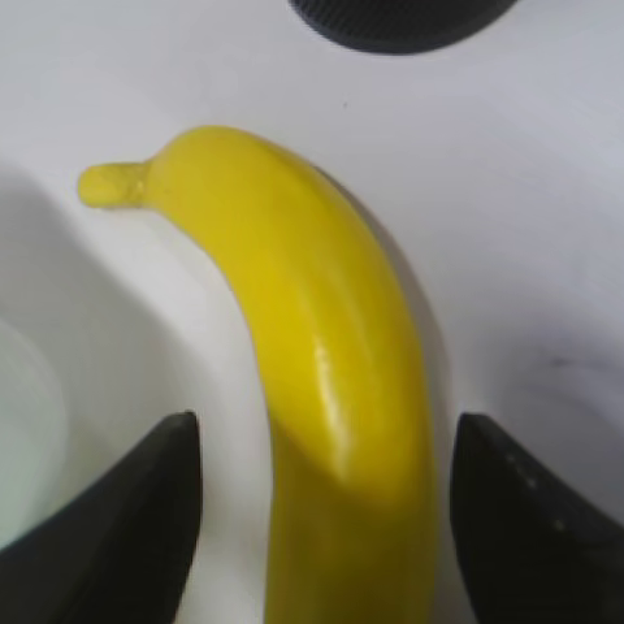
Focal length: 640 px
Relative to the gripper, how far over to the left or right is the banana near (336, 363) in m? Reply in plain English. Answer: I'd say 0.002 m to the right.
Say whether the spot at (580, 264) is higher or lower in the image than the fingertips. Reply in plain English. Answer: The spot at (580, 264) is higher in the image.
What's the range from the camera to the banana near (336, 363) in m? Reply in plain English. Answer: 0.122 m from the camera.
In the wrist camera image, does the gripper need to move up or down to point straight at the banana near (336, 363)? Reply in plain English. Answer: Up, toward the banana near (336, 363).
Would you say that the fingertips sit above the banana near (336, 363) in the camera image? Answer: No.
